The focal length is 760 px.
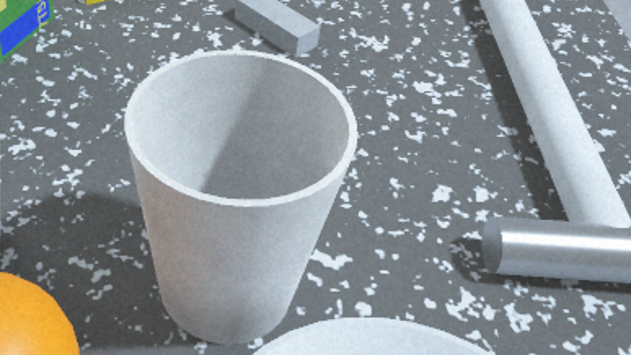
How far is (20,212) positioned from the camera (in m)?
0.37

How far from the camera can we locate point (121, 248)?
0.37 m

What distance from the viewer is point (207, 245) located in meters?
0.28

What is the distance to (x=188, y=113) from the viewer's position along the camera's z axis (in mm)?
325

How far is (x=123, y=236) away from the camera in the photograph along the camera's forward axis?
0.37 m

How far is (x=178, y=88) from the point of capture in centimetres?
31.3

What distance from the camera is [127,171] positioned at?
404mm

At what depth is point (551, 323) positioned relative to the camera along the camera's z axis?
37.9 centimetres

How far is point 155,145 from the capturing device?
0.32m
